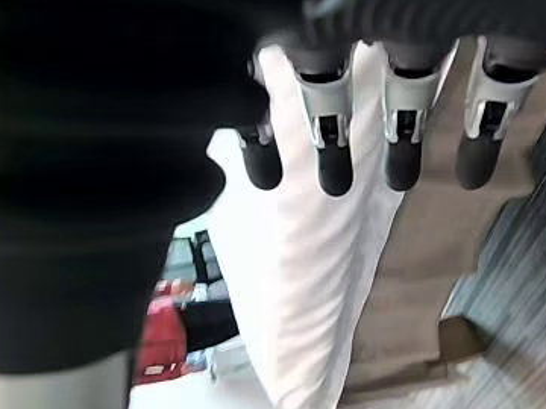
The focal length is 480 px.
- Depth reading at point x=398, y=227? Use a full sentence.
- Point x=398, y=227 lies at roughly 0.606 meters from the camera.
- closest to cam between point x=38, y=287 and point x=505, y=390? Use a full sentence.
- Checking point x=38, y=287 against point x=505, y=390, the one with less depth is point x=38, y=287.
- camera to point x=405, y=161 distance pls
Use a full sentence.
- In camera coordinates, point x=405, y=161 has a depth of 0.160 meters.
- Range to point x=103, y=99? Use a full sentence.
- Point x=103, y=99 sits 0.066 meters from the camera.
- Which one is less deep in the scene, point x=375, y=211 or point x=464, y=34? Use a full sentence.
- In the comparison between point x=375, y=211 and point x=464, y=34, the closer to the camera is point x=464, y=34.
